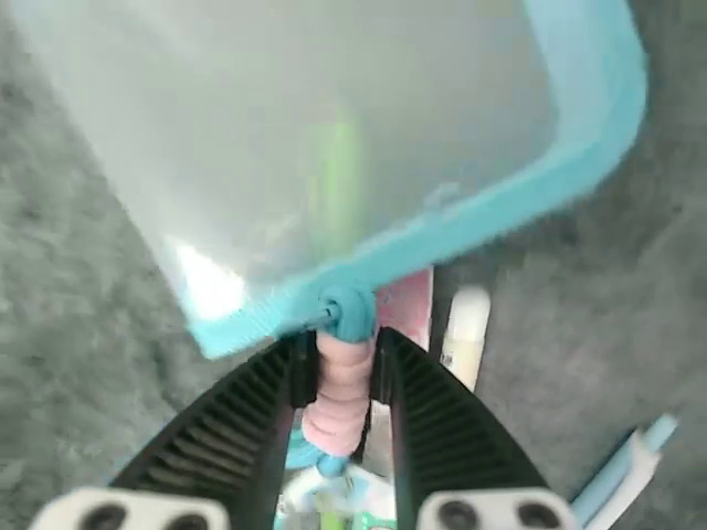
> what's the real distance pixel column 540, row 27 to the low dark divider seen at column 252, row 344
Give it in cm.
No low dark divider in view.
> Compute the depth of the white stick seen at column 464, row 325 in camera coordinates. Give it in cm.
14
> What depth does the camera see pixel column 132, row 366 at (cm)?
17
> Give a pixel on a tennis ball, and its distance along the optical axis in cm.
Not in frame.
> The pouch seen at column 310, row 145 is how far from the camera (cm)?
15
